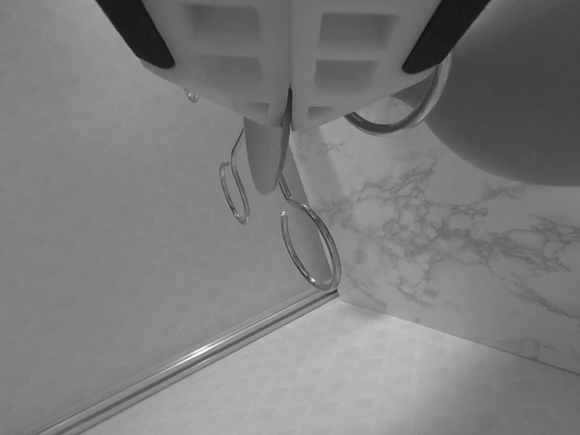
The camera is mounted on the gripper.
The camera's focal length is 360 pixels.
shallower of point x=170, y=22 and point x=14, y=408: Point x=170, y=22
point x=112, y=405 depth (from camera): 26 in
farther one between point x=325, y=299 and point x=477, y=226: Point x=325, y=299
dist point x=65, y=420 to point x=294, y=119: 31 in
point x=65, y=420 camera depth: 25 in
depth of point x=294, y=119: 3 in
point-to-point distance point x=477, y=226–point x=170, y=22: 19 in
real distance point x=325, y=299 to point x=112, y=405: 19 in
